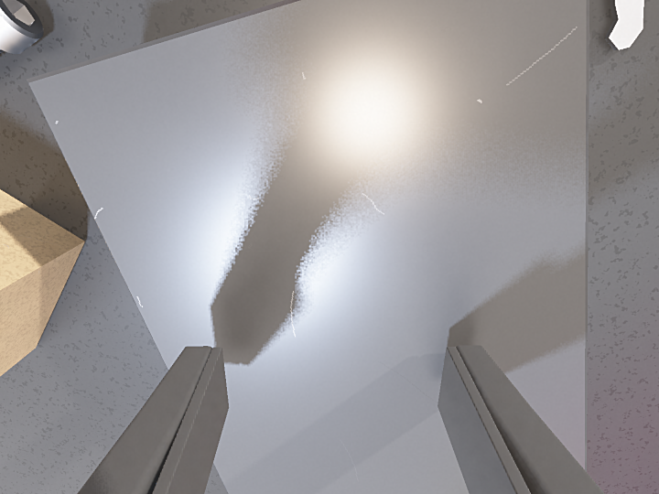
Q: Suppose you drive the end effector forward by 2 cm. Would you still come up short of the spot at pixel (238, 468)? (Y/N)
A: N
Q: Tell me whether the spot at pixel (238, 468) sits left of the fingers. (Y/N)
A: Y
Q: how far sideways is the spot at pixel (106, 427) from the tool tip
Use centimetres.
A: left by 8.8 cm
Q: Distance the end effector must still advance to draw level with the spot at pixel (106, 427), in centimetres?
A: about 5.4 cm
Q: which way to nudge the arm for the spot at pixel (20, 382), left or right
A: left
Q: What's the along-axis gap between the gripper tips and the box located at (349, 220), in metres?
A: about 0.006 m
